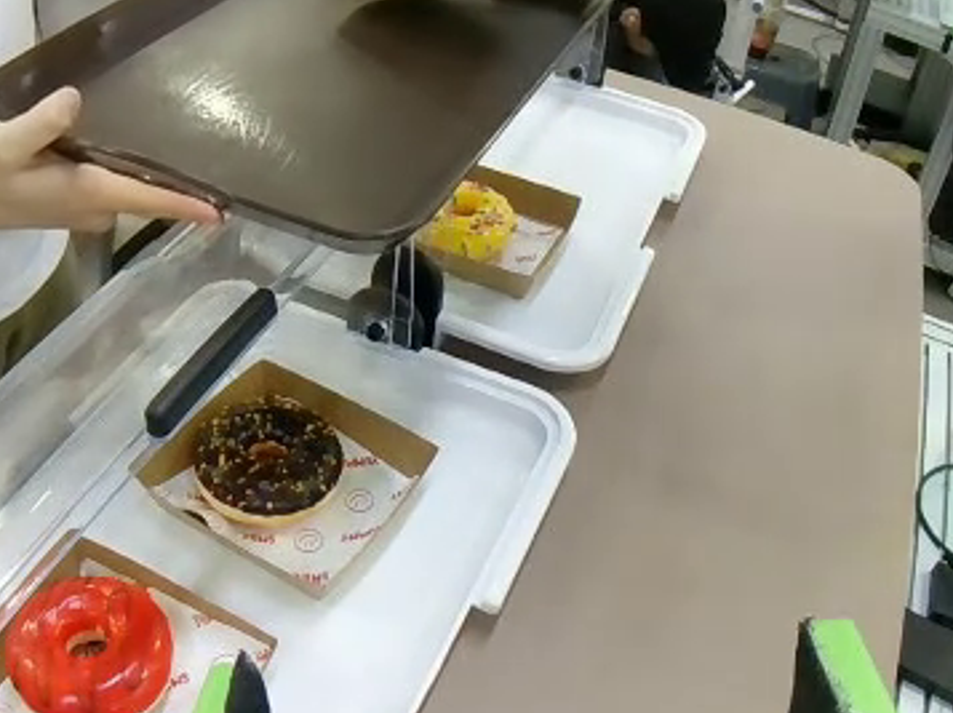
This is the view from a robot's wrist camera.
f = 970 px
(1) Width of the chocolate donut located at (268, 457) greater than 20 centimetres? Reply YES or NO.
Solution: NO
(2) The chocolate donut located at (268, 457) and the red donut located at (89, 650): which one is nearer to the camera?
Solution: The closer one is the red donut.
